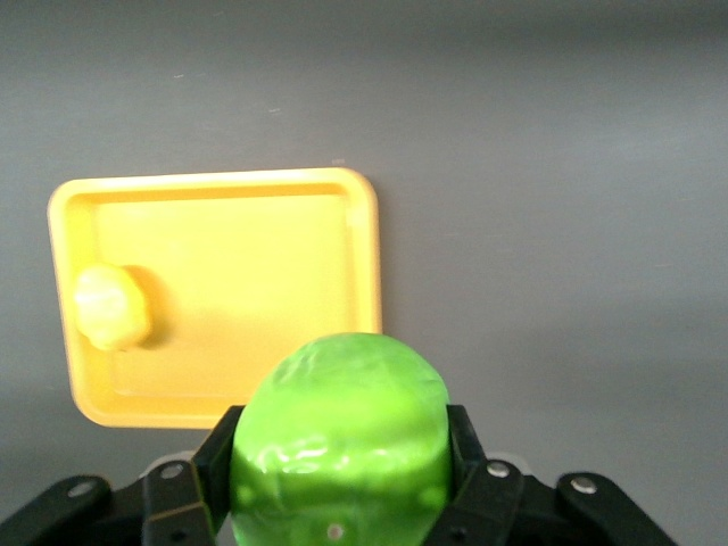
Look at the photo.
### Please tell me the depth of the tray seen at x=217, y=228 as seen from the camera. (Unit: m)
0.458

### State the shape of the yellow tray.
rectangle with rounded corners

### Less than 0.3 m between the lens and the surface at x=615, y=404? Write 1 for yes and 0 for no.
0

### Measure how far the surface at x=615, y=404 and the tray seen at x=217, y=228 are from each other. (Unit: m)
0.449

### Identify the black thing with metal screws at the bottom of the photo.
a robot gripper

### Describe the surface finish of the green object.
shiny and slightly wrinkled

